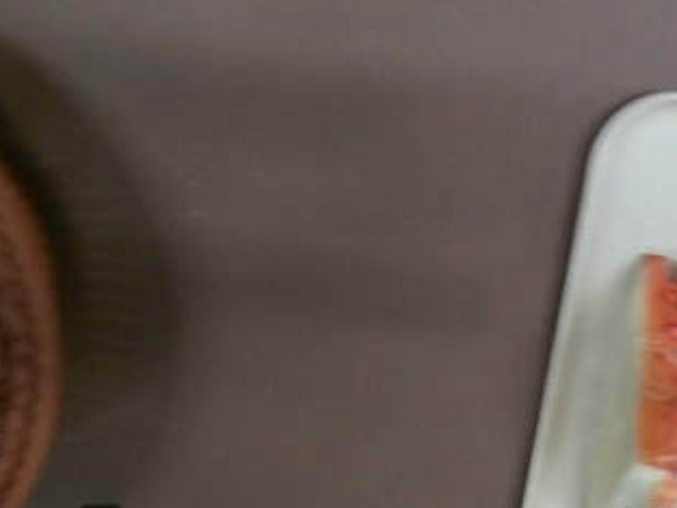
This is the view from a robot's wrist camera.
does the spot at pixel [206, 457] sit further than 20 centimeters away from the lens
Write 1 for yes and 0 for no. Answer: 1
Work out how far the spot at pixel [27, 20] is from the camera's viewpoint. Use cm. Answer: 39.8 centimeters
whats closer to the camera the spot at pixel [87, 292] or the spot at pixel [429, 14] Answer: the spot at pixel [429, 14]
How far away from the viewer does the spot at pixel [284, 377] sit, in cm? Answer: 41.6 centimeters
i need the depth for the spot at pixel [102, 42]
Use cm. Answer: 39.2 centimeters
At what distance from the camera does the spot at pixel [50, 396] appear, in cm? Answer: 38.2 centimeters
